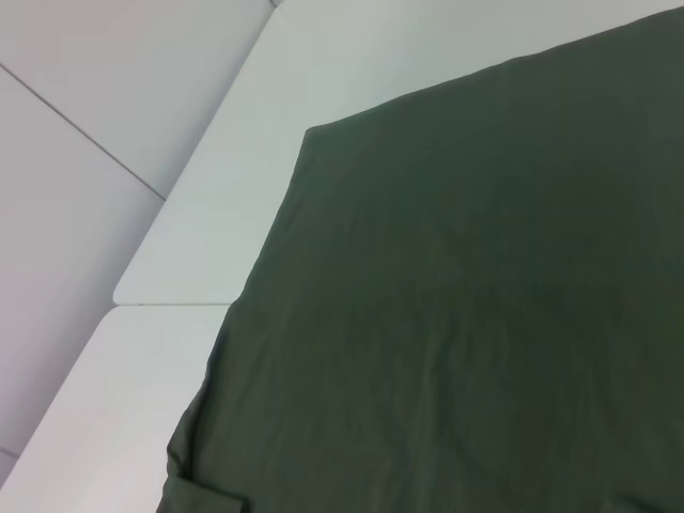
i need the depth for the spot at (231, 93)
(in inches) Format: JSON

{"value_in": 39.3}

If I drew a straight line from the spot at (231, 93) to the shirt at pixel (460, 322), how long would it be? (in inches) Format: JSON

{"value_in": 25.9}

what is distance of the spot at (584, 355) to the camera
(in inches) Format: JSON

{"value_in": 15.8}

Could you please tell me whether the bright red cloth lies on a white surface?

The cloth is dark green, on white.

Of the two, the shirt at pixel (460, 322) and the spot at (148, 33), which is closest to the camera? Format: JSON

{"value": "shirt at pixel (460, 322)"}

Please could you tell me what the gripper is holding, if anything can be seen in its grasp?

Nothing visible in its grasp.

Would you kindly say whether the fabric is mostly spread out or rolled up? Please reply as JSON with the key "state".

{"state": "spread out"}

